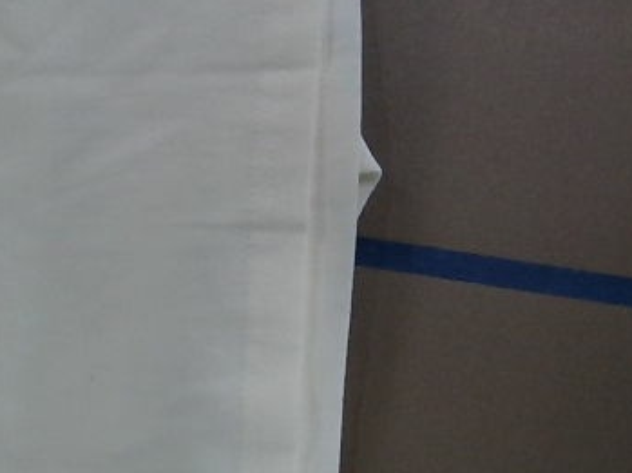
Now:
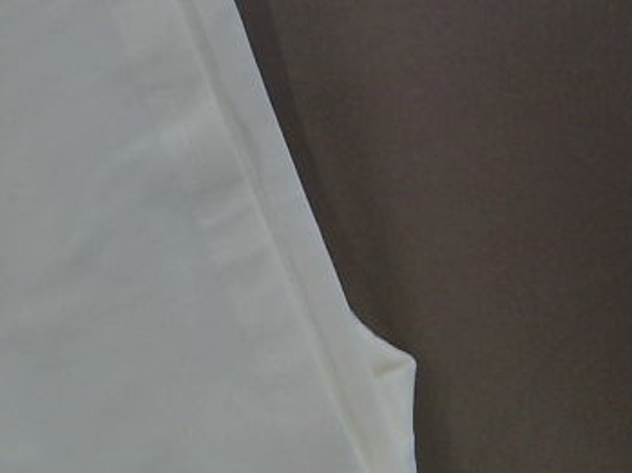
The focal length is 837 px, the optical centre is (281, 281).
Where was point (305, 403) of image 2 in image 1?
out of view
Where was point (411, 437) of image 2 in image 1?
out of view
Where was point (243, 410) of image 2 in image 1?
out of view
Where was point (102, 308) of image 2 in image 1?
out of view
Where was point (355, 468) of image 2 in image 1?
out of view
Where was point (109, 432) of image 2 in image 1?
out of view
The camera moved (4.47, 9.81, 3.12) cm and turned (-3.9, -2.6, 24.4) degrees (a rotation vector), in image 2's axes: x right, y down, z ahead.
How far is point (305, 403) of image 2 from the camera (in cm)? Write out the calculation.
In image 1: out of view, so can't triangulate
Estimated depth ≈ 24.6 cm
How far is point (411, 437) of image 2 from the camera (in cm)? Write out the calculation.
In image 1: out of view, so can't triangulate
Estimated depth ≈ 24.8 cm
